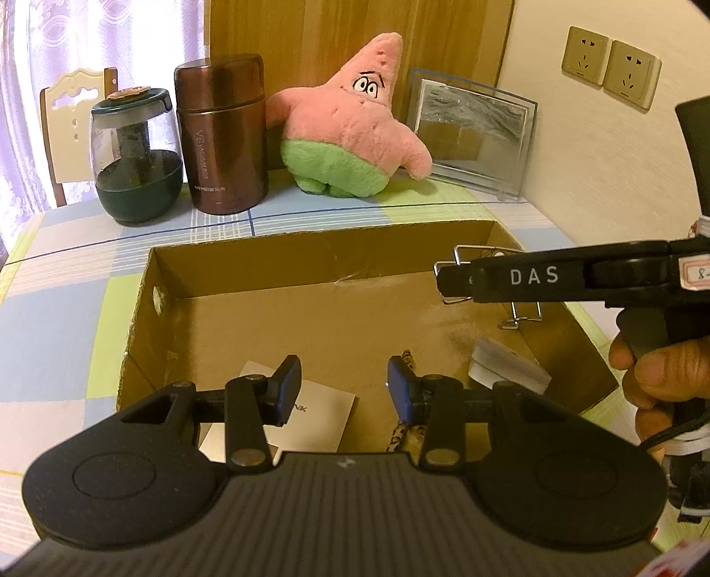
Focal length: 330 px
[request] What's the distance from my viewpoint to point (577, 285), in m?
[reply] 0.094
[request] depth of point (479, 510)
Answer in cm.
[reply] 4.4
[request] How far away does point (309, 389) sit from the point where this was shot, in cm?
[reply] 22.7
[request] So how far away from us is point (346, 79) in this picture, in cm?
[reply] 37.5
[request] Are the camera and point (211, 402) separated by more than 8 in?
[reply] no
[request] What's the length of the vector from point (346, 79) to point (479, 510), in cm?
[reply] 44.9
